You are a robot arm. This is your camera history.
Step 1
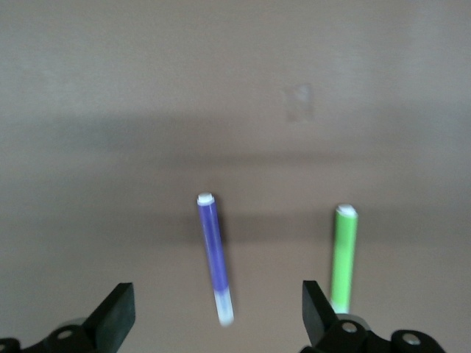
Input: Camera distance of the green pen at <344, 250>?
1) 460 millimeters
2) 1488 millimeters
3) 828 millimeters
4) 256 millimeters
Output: 4
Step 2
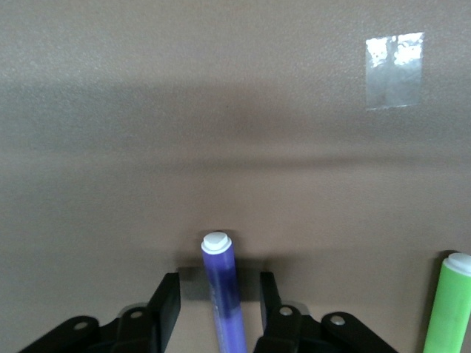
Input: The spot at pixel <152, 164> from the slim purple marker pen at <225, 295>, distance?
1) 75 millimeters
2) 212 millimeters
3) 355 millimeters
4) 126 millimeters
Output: 1
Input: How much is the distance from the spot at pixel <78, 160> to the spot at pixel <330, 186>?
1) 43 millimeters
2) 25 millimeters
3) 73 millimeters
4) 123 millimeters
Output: 4
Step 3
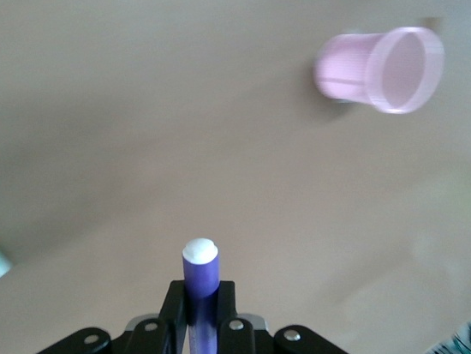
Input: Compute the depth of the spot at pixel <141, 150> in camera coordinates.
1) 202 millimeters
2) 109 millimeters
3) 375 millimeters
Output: 3
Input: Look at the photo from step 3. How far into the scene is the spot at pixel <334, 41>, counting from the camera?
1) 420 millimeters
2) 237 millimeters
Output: 1
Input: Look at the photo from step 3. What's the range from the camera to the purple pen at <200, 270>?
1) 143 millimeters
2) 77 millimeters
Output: 1
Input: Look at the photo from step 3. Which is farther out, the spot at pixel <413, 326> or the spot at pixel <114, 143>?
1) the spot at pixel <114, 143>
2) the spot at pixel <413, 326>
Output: 2
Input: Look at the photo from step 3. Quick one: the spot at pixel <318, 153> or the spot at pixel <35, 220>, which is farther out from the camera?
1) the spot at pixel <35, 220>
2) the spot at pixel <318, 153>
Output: 2
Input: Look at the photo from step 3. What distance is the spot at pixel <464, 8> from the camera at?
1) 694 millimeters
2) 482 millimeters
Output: 2
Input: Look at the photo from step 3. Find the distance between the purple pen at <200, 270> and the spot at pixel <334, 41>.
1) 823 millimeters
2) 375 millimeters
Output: 2
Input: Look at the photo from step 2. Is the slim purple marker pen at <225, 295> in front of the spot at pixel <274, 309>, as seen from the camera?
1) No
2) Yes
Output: 1
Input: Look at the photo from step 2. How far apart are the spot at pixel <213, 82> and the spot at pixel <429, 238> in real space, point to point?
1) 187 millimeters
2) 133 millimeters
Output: 2
